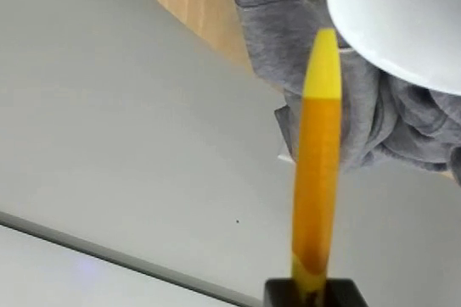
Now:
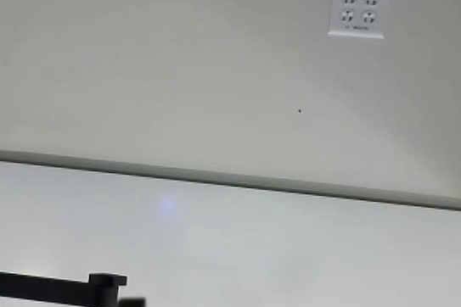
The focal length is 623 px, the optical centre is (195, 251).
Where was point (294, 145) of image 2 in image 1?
[226, 253]
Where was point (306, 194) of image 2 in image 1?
[227, 302]
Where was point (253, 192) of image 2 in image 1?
[178, 288]
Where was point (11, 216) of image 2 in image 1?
out of view
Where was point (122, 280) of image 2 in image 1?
out of view
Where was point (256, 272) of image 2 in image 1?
out of view
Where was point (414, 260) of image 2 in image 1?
out of view
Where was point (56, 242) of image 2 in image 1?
out of view
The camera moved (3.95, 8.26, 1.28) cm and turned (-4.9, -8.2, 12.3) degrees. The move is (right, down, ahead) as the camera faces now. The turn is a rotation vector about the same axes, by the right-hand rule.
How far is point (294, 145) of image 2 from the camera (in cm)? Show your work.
Match in image 1: (226, 253)
Lens distortion: small
Without the rotation = (226, 253) rotated by (4.9, 8.2, -12.3) degrees = (310, 183)
Shift in y = 183 - 145 = 38 px
Pixels from centre = 183 - 251 = -68 px
Depth = (focal length × move down - pixels from centre × move ahead) / shift = (623 × 8.26 - (-68) × 1.28) / 38 = (5145.98 - (-87.04)) / 38 = 5233.02 / 38 = 137.7 cm
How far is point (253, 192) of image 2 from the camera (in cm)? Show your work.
Match in image 1: (178, 288)
Lens distortion: small
Without the rotation = (178, 288) rotated by (4.9, 8.2, -12.3) degrees = (269, 228)
Shift in y = 228 - 192 = 36 px
Pixels from centre = 228 - 251 = -23 px
Depth = (focal length × move down - pixels from centre × move ahead) / shift = (623 × 8.26 - (-23) × 1.28) / 36 = (5145.98 - (-29.44)) / 36 = 5175.42 / 36 = 143.8 cm
